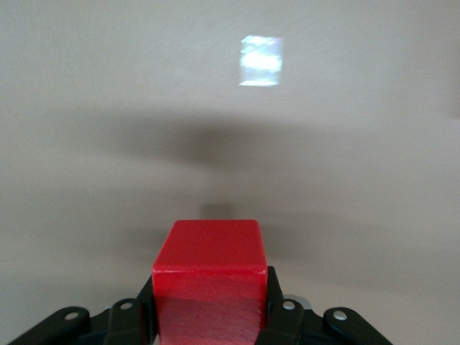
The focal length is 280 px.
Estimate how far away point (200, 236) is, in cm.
14.5
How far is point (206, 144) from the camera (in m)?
0.207
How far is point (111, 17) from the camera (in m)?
0.183
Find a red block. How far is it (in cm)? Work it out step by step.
Position in the image: (210, 269)
Endpoints: (153, 282), (267, 282)
Size in pixels = 267 - 153 = 114 px
True size ~ 4.9 cm
Distance = focal length * true size / size in pixels = 280 * 4.9 / 114 = 12.0 cm
